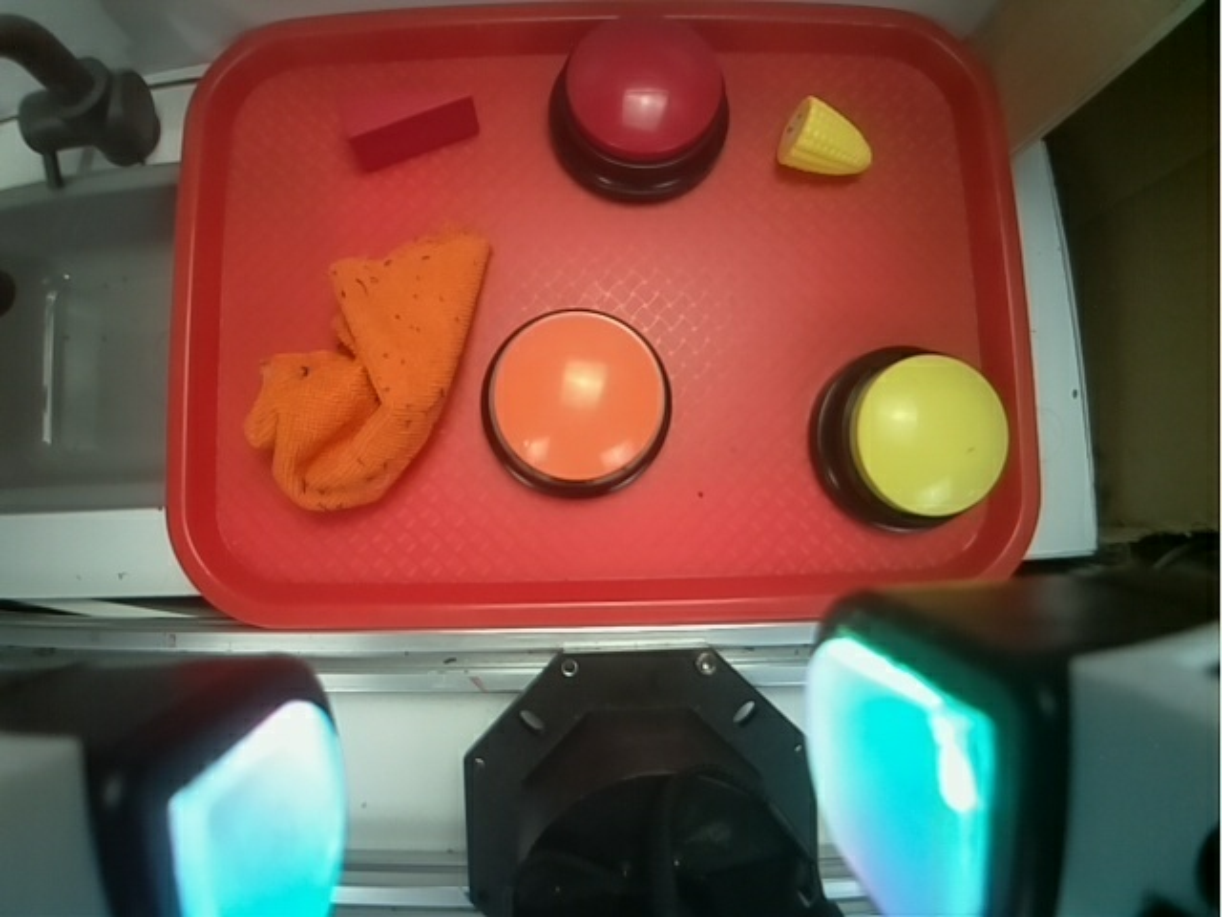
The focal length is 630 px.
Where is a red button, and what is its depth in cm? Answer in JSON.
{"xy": [642, 83], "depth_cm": 27.4}
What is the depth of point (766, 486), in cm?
29.9
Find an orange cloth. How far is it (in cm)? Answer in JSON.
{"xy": [361, 375], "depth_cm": 27.9}
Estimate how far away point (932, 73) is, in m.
0.31
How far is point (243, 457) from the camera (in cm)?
29.2
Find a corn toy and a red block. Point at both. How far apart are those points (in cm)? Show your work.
Corn toy: pixel (825, 140), depth ≈ 28.8 cm
Red block: pixel (411, 132), depth ≈ 29.4 cm
Difference across the image ≈ 19.6 cm
Depth difference = 29.4 − 28.8 = 0.6 cm
Distance = √(difference across the image² + depth difference²) = √(19.6² + 0.6²) = 19.6 cm
